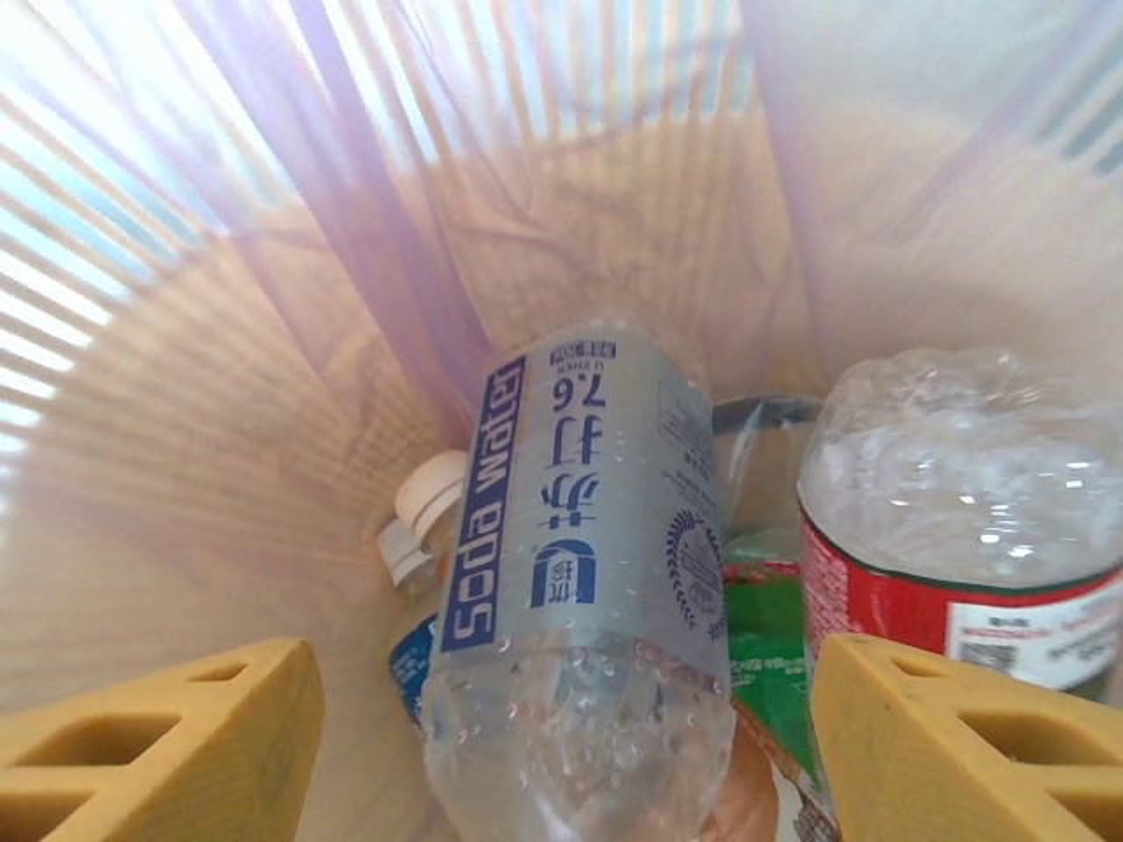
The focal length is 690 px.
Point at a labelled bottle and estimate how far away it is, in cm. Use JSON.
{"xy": [579, 714], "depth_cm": 12.8}
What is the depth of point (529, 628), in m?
0.136
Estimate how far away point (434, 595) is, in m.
0.251
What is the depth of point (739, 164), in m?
0.136
